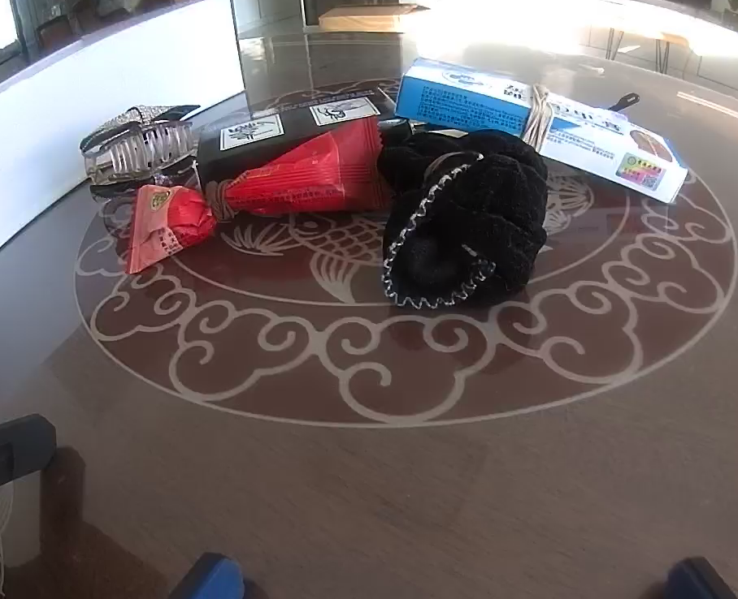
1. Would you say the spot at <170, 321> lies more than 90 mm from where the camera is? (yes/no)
yes
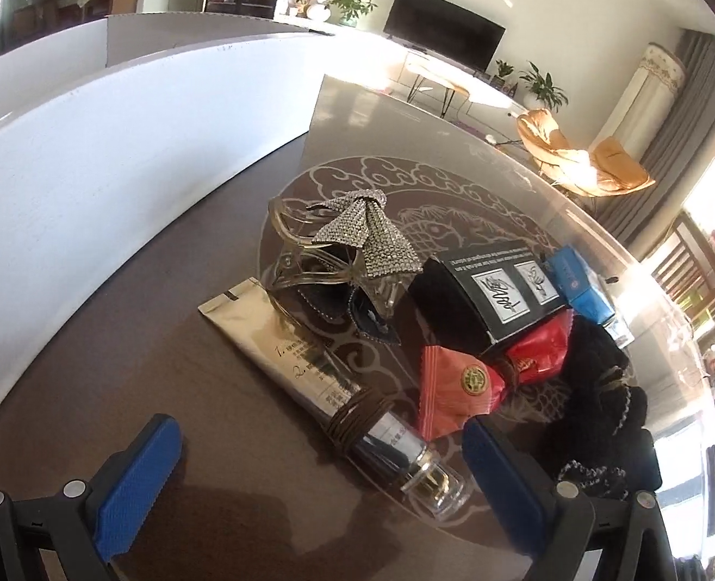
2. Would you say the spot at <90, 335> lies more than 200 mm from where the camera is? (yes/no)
no
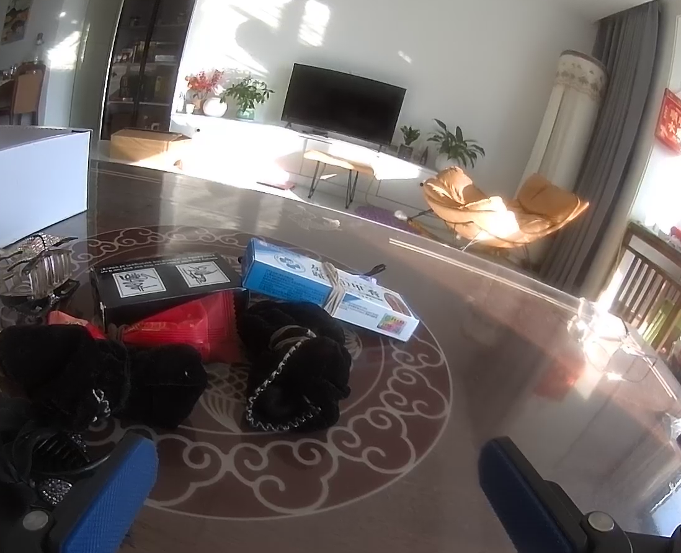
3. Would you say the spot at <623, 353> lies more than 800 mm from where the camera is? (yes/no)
no
